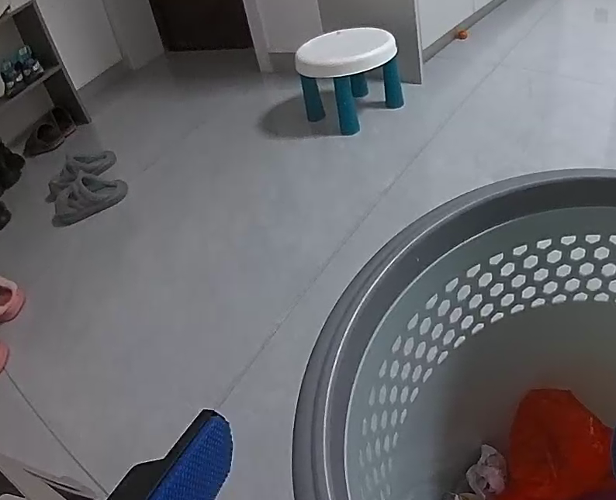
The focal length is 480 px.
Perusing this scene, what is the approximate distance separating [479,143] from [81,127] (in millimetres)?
1584

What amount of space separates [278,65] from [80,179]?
30.47 inches

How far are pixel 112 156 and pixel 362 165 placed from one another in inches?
33.62

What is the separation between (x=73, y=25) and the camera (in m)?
1.88

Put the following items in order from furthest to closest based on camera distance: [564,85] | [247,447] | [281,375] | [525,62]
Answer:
[525,62]
[564,85]
[281,375]
[247,447]

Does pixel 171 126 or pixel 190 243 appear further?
pixel 171 126

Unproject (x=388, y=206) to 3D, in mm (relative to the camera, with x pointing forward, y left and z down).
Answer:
(949, -160, -88)

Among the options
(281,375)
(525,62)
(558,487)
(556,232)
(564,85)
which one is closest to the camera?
(556,232)

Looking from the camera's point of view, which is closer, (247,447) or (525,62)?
(247,447)

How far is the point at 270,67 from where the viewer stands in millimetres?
1612

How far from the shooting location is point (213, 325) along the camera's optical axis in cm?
84.2

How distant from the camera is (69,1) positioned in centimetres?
180.5

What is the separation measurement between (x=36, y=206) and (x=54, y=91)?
26.81 inches

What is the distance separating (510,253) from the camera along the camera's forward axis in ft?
0.77

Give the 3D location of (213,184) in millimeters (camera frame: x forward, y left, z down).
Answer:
(1170, 239, -161)

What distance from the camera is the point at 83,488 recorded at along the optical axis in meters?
0.65

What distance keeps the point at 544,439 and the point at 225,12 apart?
2.03m

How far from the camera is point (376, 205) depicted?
3.154 feet

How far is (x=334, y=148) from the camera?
1.15 meters

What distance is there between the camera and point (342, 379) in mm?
172

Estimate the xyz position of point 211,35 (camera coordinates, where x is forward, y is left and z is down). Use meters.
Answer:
(2.003, 0.484, -0.969)

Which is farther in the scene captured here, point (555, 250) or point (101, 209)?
point (101, 209)

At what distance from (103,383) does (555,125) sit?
1166 mm
